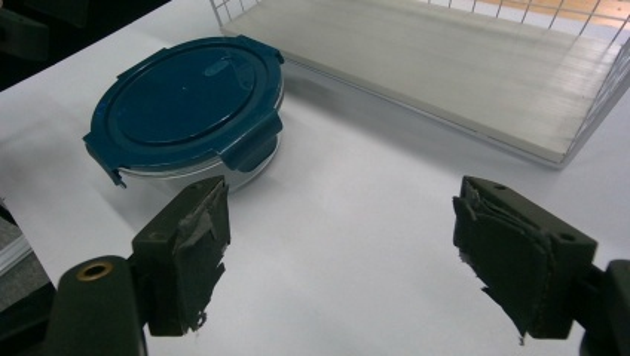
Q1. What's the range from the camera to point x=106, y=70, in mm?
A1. ~406 mm

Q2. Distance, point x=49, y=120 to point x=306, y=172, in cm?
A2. ~30.8 cm

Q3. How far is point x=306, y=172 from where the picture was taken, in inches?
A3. ~10.5 in

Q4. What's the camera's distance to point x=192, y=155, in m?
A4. ~0.203 m

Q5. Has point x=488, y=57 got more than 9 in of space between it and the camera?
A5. Yep

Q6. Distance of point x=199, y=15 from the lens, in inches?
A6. ~18.1 in

